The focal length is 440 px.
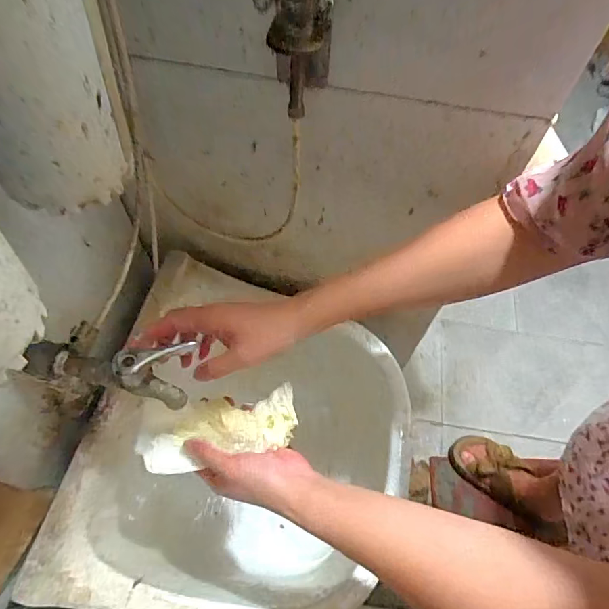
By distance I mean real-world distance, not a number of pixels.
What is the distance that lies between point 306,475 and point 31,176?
32.4cm

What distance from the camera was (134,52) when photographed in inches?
15.55

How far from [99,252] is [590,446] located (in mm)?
780

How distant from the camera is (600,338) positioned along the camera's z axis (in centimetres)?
122.6

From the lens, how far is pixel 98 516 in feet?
1.63

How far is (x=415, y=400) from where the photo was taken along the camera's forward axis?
44.76 inches

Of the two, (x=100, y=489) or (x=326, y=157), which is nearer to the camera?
(x=326, y=157)

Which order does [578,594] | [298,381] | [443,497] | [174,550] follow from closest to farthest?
1. [578,594]
2. [174,550]
3. [298,381]
4. [443,497]

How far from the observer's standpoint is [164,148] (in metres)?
0.47

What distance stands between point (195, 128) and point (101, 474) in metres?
0.39

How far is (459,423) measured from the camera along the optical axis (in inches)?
43.59

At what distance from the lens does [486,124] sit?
39.1cm

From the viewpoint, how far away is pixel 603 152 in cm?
29.3

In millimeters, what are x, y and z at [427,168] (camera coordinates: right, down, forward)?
(124, -136, 442)

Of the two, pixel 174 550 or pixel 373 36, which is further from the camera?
pixel 174 550

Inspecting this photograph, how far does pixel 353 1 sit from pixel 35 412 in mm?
490

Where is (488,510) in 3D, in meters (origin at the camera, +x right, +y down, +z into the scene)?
(0.398, 0.445, 0.954)

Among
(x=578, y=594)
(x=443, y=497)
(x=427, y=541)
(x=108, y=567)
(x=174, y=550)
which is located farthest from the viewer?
(x=443, y=497)

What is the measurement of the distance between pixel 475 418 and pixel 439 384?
12.1 centimetres

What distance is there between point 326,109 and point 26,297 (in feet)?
0.97

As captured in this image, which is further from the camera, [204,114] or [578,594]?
[204,114]

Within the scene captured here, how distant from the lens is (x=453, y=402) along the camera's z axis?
113.8 cm

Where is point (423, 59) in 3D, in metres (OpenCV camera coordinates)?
(0.095, -0.195, 0.353)
